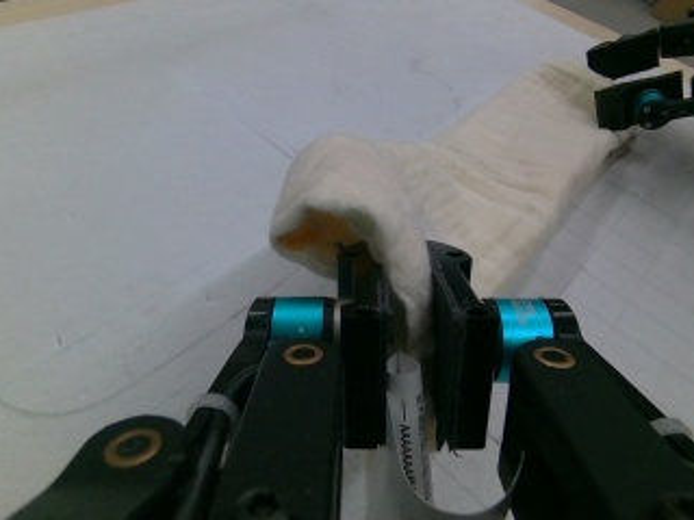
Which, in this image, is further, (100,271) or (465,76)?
(465,76)

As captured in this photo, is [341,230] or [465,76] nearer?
[341,230]

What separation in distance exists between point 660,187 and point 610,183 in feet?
0.109

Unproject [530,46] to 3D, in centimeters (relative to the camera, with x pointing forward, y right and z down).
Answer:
(37.0, 14.6, -17.0)

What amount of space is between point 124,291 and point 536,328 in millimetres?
143

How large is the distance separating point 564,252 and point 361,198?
15.7 cm

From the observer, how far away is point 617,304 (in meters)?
0.203

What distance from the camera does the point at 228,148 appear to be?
228 mm

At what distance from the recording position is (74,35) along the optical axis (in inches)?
10.69

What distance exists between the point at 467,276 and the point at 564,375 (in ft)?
0.121

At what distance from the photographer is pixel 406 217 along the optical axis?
0.336 feet

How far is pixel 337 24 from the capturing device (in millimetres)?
336

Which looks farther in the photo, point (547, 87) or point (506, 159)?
point (547, 87)

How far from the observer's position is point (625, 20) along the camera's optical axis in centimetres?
235.3

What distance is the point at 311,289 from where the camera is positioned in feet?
0.599

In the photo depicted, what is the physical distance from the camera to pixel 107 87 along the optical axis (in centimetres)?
24.4

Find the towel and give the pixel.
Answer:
[415, 217]

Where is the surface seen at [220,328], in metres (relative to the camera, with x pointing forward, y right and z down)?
(0.165, -0.044, 0.024)
